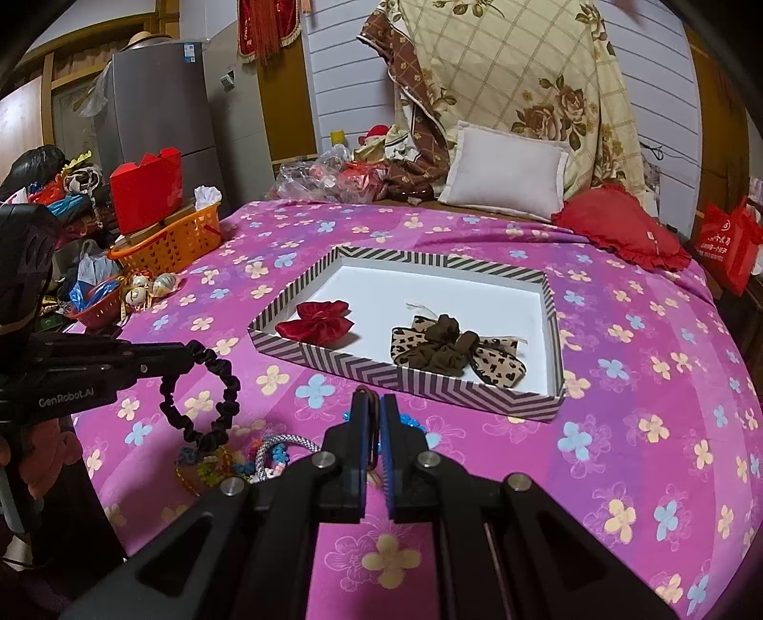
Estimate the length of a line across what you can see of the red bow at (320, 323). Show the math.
Physical size ~ 8.7 cm
Edges: (274, 325), (353, 322)
Size in pixels = sqrt((353 - 274)**2 + (325 - 322)**2) = 79 px
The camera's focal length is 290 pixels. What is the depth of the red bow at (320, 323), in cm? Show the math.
Distance = focal length * physical size / size in pixels = 290 * 8.7 / 79 = 31.9 cm
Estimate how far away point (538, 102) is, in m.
0.633
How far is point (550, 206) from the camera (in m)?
0.695
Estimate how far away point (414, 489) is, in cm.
6.9
